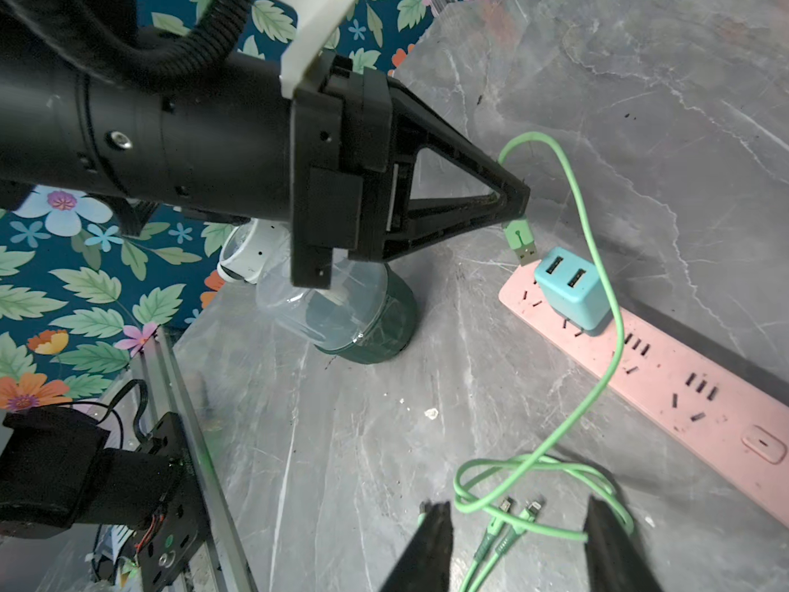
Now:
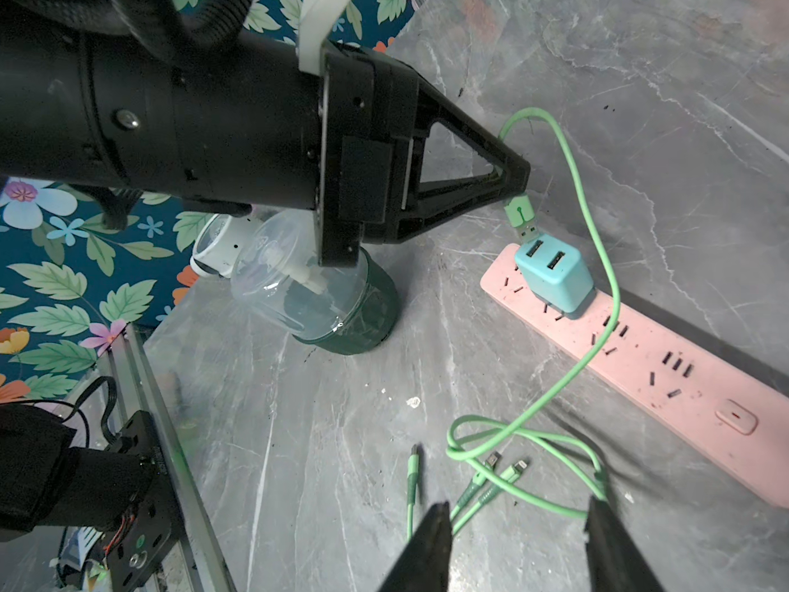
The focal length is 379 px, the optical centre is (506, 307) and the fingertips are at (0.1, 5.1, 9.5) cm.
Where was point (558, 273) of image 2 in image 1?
[578, 291]
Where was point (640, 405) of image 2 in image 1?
[662, 427]
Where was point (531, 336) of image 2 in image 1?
[550, 350]
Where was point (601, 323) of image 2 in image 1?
[622, 341]
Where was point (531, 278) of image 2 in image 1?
[550, 294]
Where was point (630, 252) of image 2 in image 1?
[651, 265]
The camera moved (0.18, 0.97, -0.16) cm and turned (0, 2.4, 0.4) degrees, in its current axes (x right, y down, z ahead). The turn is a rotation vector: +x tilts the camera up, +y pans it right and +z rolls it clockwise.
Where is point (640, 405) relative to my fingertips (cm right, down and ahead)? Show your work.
In image 1: (662, 427)
Lens distortion: small
Without the rotation = (662, 427) rotated by (0, -2.4, -0.4) degrees = (645, 424)
Shift in y = 424 - 405 = 19 px
Pixels from centre = 424 - 307 = 117 px
Depth = (focal length * move down - pixels from centre * move ahead) / shift = (379 * 0.97 - 117 * (-0.16)) / 19 = (367.63 - (-18.72)) / 19 = 386.35 / 19 = 20.3 cm
Right of the camera ≈ 7.2 cm
Down from the camera ≈ 4.9 cm
From the fingertips = (right, down, depth) - fingertips = (7.2, 4.9, 20.3) - (0.1, 5.1, 9.5) = (7.1, -0.2, 10.8) cm
Would closing now pinch that exact spot? no
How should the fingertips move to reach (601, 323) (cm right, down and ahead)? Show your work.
In image 1: (622, 341)
Lens distortion: small, but non-square pixels can throw off triangulation
Depth by eye ≈ 23.9 cm
Right of the camera = (x - centre x) * depth / focal length = (601 - 506) * 23.9 / 379 = 6.0 cm
Down from the camera = (y - centre y) * depth / focal length = (323 - 307) * 23.9 / 379 = 1.0 cm
From the fingertips = (right, down, depth) - fingertips = (6.0, 1.0, 23.9) - (0.1, 5.1, 9.5) = (5.9, -4.1, 14.4) cm
Would closing now pinch that exact spot? no
